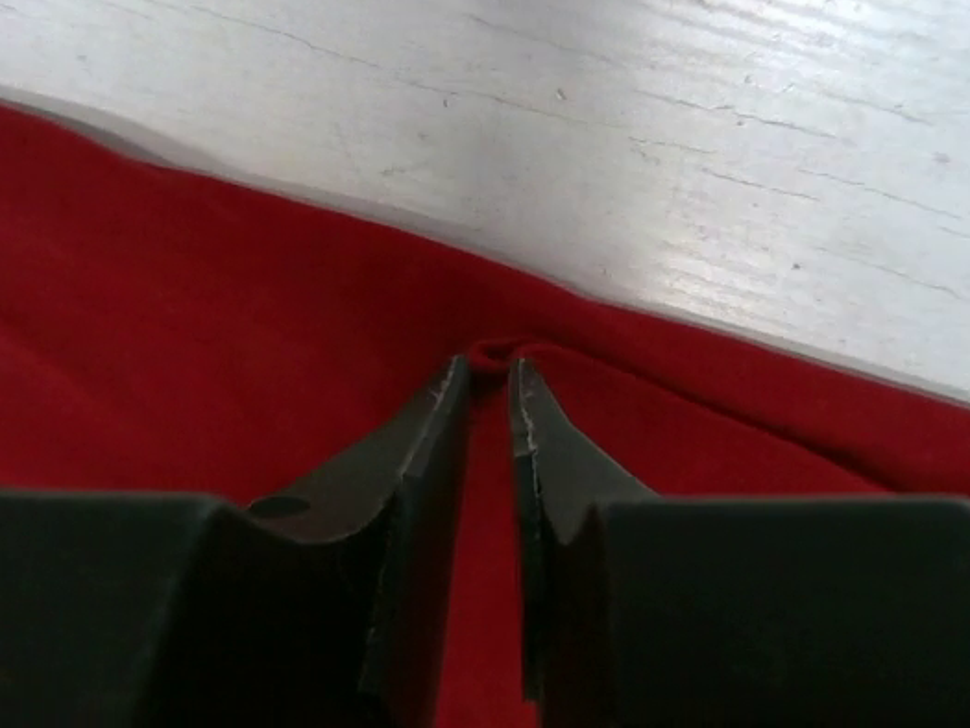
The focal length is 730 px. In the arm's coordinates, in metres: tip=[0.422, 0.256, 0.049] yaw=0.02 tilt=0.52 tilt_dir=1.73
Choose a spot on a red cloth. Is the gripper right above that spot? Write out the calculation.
Red cloth: pixel (148, 322)
Going straight down, the gripper lands at: (500, 327)
Offset right in the image ≈ -0.086 m
Offset up in the image ≈ 0.000 m
Image right, in the arm's axes = (cos(yaw), sin(yaw)) = (cos(0.02), sin(0.02)) = (1.000, 0.020)
Image up, in the arm's axes = (-sin(yaw), cos(yaw)) = (-0.020, 1.000)
Move = offset right × image right + offset up × image up = -0.086 × (1.000, 0.020) + 0.000 × (-0.020, 1.000) = (-0.086, -0.002) m
Target = tip + move = (0.422, 0.256) + (-0.086, -0.002) = (0.336, 0.254) m
Length of the move = √((-0.086)² + (-0.002)²) = 0.086 m
Lined up (within 0.02 m)? 0.086 ≥ 0.02, so no
